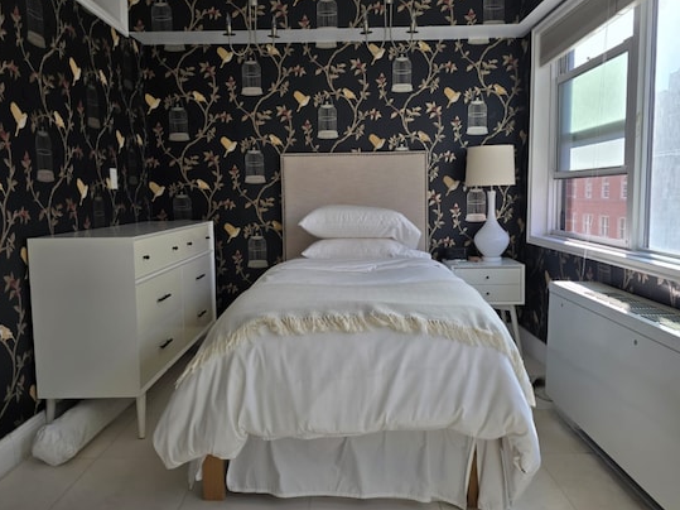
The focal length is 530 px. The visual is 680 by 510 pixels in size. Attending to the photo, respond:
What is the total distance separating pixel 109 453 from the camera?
2411 millimetres

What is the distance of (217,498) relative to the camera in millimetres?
2018

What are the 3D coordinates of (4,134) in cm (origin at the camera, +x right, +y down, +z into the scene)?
(-142, -51, 224)

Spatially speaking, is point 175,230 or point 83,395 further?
point 175,230

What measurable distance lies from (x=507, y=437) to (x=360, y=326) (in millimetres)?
628

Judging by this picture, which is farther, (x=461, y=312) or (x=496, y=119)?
(x=496, y=119)

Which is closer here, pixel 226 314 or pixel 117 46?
pixel 226 314

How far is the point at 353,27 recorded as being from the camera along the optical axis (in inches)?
137

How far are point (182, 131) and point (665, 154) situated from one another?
9.87 feet

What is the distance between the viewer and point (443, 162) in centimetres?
383

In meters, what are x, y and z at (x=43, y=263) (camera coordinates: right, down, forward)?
(-1.34, 0.04, 2.39)

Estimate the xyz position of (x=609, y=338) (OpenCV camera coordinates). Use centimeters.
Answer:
(107, 33, 212)

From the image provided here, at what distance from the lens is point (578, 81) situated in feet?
10.5

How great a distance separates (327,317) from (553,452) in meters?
1.27

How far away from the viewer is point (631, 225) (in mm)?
2534

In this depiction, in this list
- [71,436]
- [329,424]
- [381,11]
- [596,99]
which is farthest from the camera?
[381,11]

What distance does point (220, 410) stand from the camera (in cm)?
183

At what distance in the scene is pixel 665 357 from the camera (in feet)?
5.81

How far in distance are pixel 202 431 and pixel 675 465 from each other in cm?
155

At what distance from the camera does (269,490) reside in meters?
2.00

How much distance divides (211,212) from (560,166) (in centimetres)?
244

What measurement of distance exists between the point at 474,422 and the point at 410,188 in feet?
7.41

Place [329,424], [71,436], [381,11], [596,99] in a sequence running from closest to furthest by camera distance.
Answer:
[329,424], [71,436], [596,99], [381,11]
